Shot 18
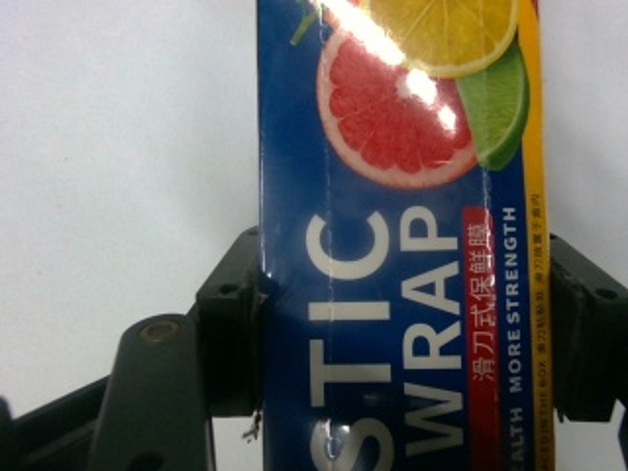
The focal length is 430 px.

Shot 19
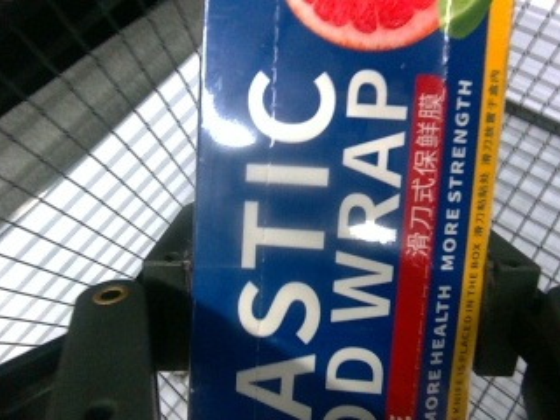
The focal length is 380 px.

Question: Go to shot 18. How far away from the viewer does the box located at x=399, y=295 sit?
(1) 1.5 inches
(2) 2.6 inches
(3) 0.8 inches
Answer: (2)

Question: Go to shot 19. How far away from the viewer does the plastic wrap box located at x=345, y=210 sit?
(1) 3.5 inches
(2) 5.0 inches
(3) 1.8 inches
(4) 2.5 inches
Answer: (4)

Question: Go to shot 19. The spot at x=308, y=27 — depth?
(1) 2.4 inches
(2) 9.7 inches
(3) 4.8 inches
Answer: (1)

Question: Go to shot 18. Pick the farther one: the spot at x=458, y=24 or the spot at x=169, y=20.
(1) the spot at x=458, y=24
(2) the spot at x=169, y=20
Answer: (2)

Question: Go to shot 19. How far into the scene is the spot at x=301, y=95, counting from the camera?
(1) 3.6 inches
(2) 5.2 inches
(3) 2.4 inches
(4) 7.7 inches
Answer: (3)

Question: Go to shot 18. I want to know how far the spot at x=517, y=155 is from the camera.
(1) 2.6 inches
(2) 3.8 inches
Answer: (1)

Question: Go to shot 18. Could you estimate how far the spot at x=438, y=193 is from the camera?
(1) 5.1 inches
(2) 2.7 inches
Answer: (2)

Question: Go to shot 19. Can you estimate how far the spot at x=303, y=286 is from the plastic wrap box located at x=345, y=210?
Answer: 0.6 inches.

